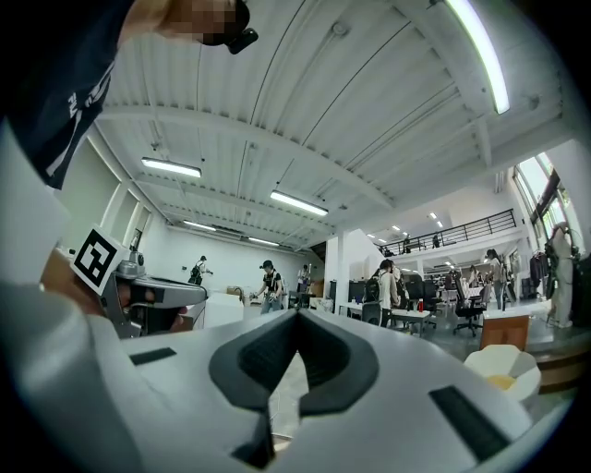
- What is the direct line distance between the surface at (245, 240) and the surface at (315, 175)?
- Approx. 4.09 m.
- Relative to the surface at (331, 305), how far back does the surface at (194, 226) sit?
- Approx. 1.34 m.
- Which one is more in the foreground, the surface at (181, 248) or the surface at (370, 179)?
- The surface at (370, 179).
